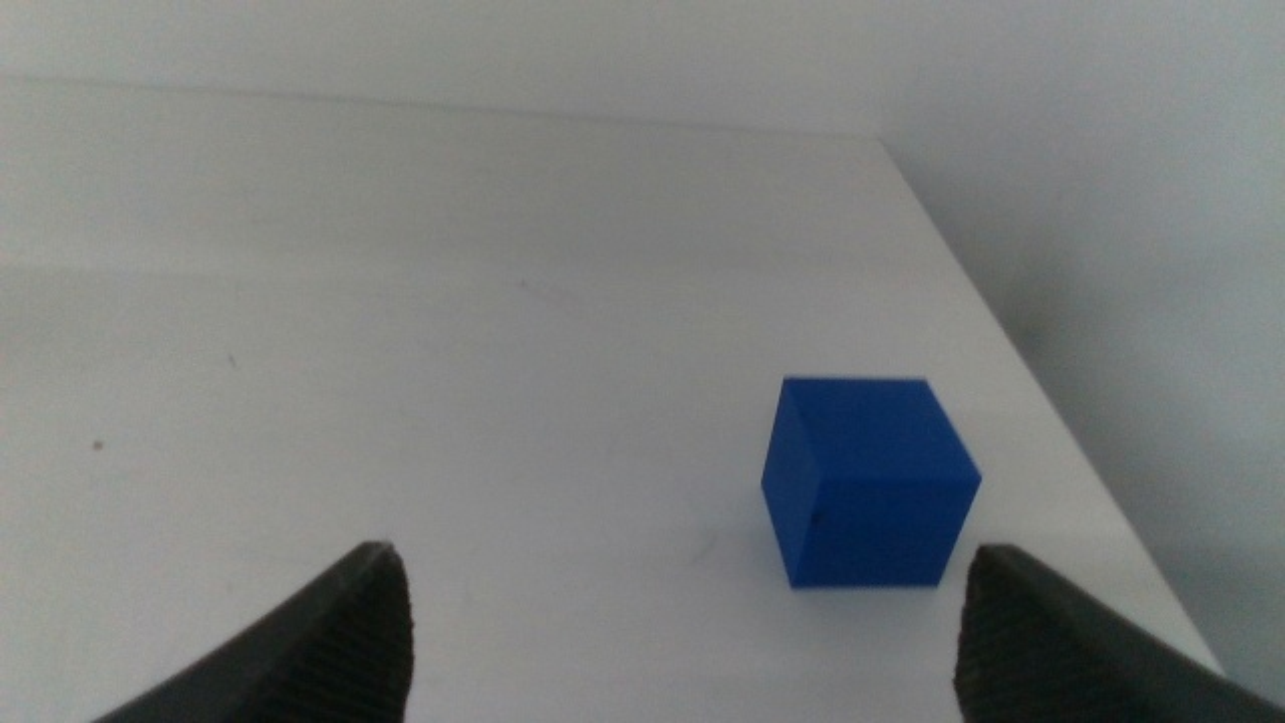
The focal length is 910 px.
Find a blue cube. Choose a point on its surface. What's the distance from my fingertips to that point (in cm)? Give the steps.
Where the fingertips would meet: at (693, 601), depth ≈ 11.9 cm
Blue cube: at (872, 478), depth ≈ 27.1 cm
Forward = object depth − fingertip depth = 27.1 − 11.9 = 15.2 cm
Right of the fingertips ≈ 6.2 cm
Down from the fingertips ≈ 0.4 cm
Straight-line distance = √(forward² + right² + down²) = √(15.2² + 6.2² + 0.4²) = 16.4 cm
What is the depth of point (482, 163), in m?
0.542
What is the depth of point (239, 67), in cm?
59.5
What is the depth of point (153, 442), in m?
0.329
